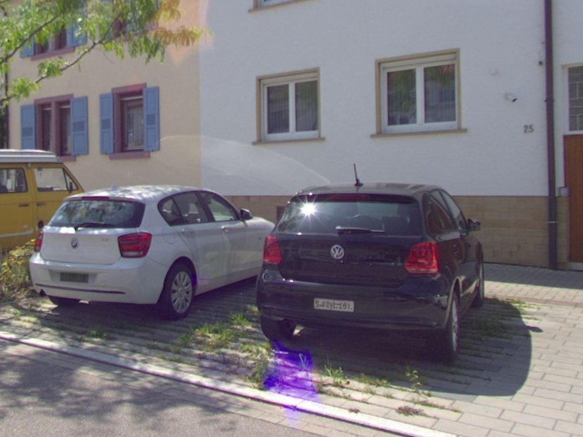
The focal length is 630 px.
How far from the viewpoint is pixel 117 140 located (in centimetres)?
1570

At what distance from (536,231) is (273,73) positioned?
5705 mm

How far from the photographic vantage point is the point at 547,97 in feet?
36.4

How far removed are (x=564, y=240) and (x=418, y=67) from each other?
375 cm

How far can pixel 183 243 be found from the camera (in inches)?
270

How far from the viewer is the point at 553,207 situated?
11217 mm

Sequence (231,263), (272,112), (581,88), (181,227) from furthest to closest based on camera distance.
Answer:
(272,112), (581,88), (231,263), (181,227)

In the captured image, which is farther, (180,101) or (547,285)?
(180,101)

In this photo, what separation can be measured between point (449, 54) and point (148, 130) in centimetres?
708

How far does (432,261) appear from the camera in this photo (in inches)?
209

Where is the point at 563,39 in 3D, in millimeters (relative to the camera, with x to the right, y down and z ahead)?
(4183, -2769, 10924)

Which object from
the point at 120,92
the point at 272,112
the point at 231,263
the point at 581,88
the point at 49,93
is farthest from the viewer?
the point at 49,93

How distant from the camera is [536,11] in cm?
1112

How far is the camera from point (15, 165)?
33.9 ft

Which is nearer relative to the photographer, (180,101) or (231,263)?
(231,263)

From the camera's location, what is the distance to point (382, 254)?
5.30 metres

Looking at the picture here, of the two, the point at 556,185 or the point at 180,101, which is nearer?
the point at 556,185

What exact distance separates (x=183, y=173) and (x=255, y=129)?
218cm

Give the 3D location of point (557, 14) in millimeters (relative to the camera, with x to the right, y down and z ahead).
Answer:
(4116, -3163, 10923)

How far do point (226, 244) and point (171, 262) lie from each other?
1.35 metres

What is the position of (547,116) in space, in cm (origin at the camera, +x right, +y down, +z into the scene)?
(398, -162, 1110)

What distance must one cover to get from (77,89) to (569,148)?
1153cm

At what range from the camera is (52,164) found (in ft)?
36.3
